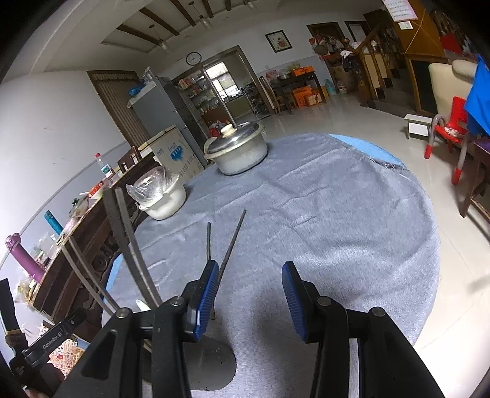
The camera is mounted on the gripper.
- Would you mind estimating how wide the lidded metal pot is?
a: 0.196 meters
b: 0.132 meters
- a
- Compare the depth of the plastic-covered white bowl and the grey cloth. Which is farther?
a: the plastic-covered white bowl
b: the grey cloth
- a
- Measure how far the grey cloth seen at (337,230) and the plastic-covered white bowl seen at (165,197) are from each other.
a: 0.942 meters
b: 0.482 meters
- b
